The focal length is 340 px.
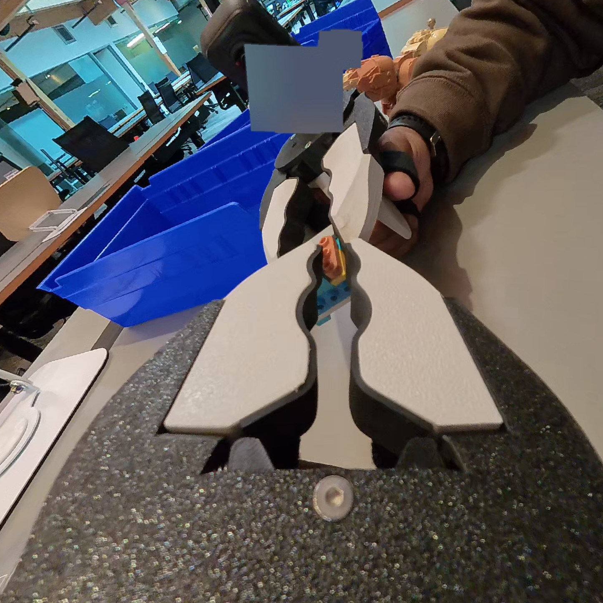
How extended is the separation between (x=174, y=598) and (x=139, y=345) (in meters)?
0.411

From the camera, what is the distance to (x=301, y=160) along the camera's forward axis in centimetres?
21.8

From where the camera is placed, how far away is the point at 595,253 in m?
0.189

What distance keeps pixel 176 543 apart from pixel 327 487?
0.85 inches

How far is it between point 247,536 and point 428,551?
24 mm

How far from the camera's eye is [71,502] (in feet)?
0.199

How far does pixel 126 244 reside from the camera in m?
0.490

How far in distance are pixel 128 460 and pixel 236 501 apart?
23 millimetres

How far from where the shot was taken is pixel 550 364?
171mm

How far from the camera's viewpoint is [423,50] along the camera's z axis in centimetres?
38.9

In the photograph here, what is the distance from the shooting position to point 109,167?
2.578 m

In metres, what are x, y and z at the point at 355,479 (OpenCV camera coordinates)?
(0.009, 0.027, 0.054)

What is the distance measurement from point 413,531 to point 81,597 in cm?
4.2

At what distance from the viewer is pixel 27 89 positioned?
15.494ft

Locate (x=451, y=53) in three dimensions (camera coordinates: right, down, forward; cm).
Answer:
(13.6, -22.6, 26.7)

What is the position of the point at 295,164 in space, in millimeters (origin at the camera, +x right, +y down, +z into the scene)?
(-3, -96, 221)

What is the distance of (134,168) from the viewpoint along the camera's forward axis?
81.67 inches
